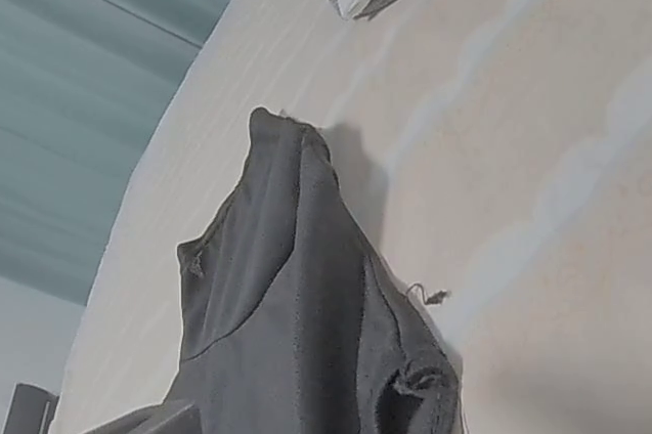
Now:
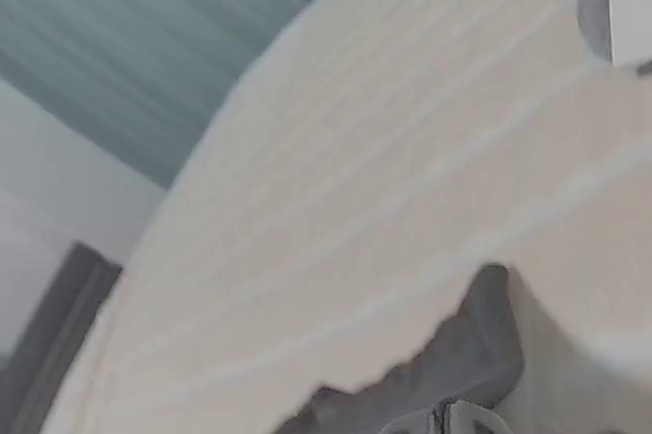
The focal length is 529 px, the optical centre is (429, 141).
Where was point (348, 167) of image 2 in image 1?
[207, 190]
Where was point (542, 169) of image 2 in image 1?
[315, 114]
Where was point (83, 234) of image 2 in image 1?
[25, 376]
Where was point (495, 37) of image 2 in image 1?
[294, 41]
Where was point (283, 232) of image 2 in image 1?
[168, 267]
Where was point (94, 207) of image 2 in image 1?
[26, 341]
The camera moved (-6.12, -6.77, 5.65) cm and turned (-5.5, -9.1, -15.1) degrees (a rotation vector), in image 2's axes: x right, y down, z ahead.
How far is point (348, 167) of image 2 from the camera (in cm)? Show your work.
Same point in image 1: (207, 190)
Lens distortion: too large to triangulate
Estimated depth: about 44.2 cm
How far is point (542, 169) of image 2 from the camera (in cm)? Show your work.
Same point in image 1: (315, 114)
Lens distortion: small
With the camera's turn undone = (315, 114) rotated by (5.5, 9.1, 15.1) degrees = (416, 46)
Parallax in x = 416 - 542 = -126 px
Pixels from centre = 416 - 429 = -13 px
Depth = (focal length * move right - pixels from centre * move ahead) / parallax = (529 * (-6.12) - (-13) * 5.65) / (-126) = (-3237.48 - (-73.45)) / (-126) = -3164.03 / (-126) = 25.1 cm
